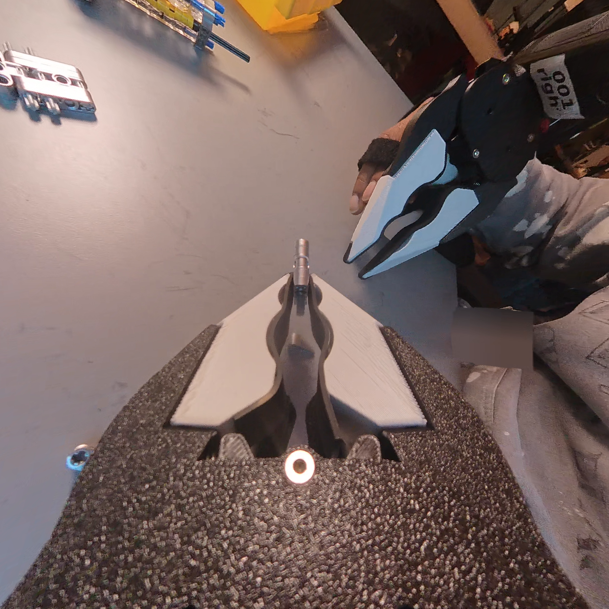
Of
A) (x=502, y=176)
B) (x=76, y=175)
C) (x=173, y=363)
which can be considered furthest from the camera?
(x=502, y=176)

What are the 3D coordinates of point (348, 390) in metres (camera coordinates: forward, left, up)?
(0.073, -0.012, -0.024)

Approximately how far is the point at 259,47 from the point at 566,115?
29.0 centimetres

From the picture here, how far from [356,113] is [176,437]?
44.2 cm

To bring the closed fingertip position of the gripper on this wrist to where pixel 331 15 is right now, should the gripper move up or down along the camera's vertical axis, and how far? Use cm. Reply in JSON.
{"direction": "up", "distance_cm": 48.1}

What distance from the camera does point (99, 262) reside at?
129 mm

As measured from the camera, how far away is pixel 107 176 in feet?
0.475

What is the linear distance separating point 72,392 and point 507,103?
0.295m

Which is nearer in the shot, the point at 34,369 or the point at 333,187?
the point at 34,369

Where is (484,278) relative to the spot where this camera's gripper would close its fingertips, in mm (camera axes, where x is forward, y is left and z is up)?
(375, -373, 39)

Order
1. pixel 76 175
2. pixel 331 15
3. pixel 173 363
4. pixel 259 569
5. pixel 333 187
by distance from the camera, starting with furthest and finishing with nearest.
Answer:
pixel 331 15, pixel 333 187, pixel 76 175, pixel 173 363, pixel 259 569

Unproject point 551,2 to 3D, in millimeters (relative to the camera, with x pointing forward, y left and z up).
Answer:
(2611, -2523, 3087)

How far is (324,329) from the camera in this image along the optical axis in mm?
100

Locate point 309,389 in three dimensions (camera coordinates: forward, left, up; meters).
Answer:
(0.172, -0.003, -0.058)

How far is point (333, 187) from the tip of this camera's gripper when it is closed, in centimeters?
16.1

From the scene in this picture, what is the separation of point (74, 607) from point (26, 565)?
3.67 inches

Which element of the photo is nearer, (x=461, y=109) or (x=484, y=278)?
(x=461, y=109)

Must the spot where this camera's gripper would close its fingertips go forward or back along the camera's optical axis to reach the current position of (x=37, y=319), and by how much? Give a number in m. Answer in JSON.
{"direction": "back", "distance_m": 0.043}

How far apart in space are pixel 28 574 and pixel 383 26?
771mm

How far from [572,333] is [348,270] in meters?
0.211

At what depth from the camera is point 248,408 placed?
67 mm

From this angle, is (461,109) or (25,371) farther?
(461,109)

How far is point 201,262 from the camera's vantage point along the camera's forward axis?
6.28 inches

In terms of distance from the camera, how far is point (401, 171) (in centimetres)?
17.5

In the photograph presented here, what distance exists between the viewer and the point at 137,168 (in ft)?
0.512

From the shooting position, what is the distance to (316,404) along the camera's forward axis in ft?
0.562

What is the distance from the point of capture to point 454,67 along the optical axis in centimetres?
51.7
